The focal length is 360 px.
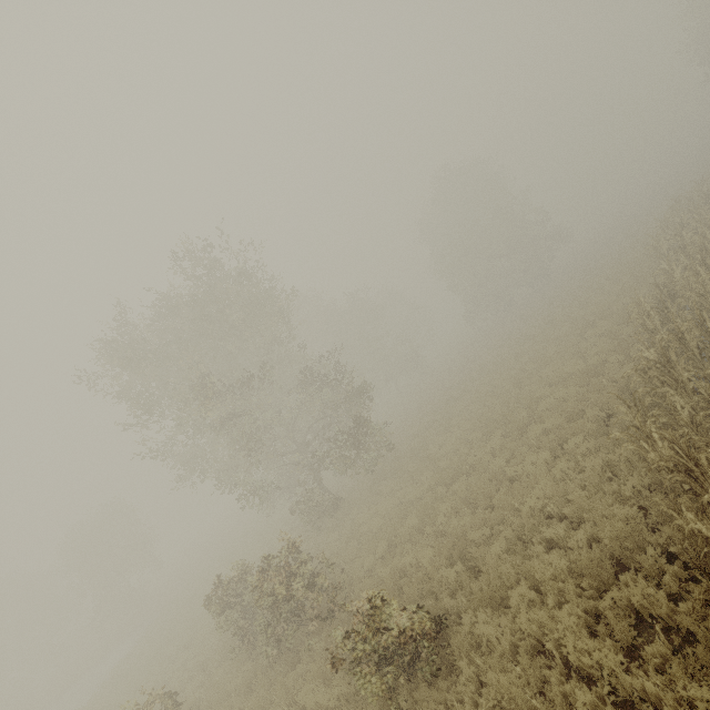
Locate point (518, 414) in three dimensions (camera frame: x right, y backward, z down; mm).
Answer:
(6738, -14617, 2444)

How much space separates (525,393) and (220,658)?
17.2m

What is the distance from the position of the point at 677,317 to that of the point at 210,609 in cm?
1915

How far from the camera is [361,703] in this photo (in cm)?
750

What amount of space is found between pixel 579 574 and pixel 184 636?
21595 millimetres

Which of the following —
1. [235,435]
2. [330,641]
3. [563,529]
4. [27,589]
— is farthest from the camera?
[27,589]

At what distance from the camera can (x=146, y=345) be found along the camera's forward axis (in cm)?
2095

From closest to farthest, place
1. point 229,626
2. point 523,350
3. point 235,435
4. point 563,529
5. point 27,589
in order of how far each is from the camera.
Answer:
point 563,529, point 229,626, point 235,435, point 523,350, point 27,589

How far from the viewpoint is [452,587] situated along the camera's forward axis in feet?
29.4

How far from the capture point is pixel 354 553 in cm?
1387

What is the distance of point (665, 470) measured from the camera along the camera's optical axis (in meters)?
6.77

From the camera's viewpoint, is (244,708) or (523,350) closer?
(244,708)

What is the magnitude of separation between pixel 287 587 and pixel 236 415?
312 inches

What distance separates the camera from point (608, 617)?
5633 millimetres

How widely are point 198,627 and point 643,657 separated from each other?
2094 centimetres

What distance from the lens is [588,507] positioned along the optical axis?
794 cm

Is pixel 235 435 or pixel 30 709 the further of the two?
pixel 30 709

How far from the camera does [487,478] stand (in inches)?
487

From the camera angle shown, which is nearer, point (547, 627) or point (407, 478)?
point (547, 627)

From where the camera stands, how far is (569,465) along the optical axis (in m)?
9.50

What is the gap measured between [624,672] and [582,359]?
507 inches
